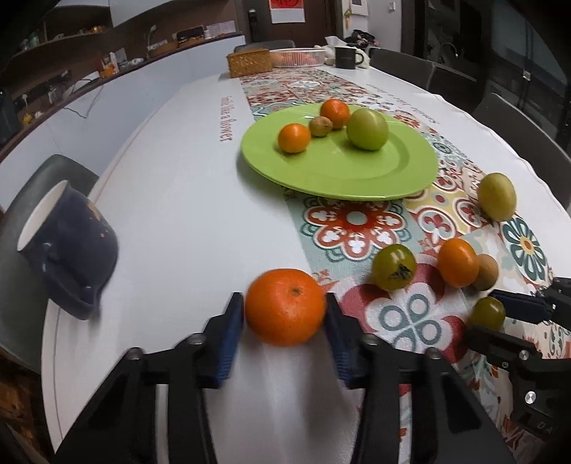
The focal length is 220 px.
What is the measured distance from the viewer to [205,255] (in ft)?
0.52

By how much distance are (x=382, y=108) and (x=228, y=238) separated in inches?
14.45

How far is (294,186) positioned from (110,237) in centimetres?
17.0

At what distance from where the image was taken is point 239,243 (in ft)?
0.53

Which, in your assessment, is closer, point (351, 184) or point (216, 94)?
point (351, 184)

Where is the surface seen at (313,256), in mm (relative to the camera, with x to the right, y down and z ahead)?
(21, 9, 149)

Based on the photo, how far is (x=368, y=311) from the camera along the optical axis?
0.398 feet

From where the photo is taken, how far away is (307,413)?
0.295 ft

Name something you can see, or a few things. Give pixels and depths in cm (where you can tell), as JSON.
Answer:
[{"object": "large orange", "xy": [285, 306], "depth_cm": 9.4}, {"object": "green plate", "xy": [399, 178], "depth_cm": 16.8}, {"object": "small dark green tomato", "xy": [487, 312]}, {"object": "dark blue mug", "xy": [68, 250]}]

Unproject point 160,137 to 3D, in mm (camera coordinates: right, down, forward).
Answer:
(-227, -196, 327)

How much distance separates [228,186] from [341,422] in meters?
0.21

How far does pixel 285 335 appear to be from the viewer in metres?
0.09

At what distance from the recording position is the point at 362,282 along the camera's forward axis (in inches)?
5.24

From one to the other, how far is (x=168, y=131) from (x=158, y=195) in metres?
0.22

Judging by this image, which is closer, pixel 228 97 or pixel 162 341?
pixel 162 341

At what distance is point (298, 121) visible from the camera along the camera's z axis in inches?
10.13

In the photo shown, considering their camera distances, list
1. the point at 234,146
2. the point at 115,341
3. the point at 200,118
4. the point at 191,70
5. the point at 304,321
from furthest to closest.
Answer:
the point at 191,70, the point at 200,118, the point at 234,146, the point at 115,341, the point at 304,321

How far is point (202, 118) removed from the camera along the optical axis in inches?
13.67
